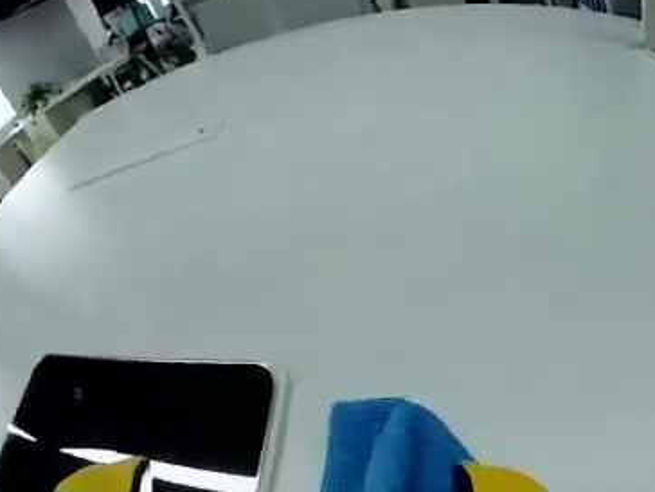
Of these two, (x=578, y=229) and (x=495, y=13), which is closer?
(x=578, y=229)

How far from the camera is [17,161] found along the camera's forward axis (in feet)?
13.09

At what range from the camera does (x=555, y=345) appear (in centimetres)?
16.8

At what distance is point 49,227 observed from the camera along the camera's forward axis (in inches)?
16.10

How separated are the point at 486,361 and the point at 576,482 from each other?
78mm

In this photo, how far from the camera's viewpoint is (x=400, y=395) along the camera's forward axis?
169 millimetres

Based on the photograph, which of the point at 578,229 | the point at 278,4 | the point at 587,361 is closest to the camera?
the point at 587,361

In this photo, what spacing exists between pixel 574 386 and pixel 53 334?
37.5 centimetres

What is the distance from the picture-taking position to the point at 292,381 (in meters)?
0.19

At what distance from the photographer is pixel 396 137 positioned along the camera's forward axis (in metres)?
0.34

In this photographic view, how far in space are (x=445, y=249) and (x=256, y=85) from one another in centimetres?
44.1

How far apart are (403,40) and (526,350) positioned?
56.6cm

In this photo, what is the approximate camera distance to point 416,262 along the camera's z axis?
227mm

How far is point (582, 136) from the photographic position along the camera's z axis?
11.52 inches

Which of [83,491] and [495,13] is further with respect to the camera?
[495,13]

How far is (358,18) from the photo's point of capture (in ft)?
2.62

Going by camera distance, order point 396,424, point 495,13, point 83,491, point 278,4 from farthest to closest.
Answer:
point 278,4
point 495,13
point 396,424
point 83,491

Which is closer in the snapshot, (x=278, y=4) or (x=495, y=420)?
(x=495, y=420)

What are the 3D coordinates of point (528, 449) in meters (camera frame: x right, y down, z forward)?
(0.094, 0.086, 0.136)

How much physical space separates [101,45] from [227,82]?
207.21 inches

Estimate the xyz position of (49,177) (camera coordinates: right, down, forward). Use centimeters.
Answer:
(-53.1, -15.5, 58.8)

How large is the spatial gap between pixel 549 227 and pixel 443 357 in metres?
0.12

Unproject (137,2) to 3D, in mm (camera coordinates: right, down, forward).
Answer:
(-1925, -2781, 3161)
